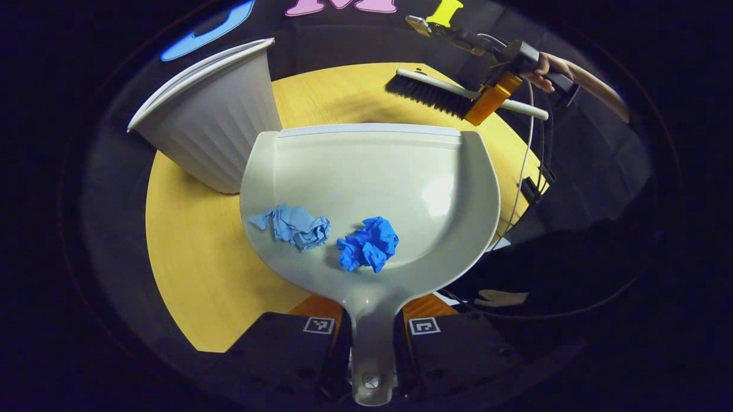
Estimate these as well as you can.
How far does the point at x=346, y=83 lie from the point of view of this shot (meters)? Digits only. 0.324
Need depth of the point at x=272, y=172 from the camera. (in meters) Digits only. 0.149
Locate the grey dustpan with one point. x=408, y=171
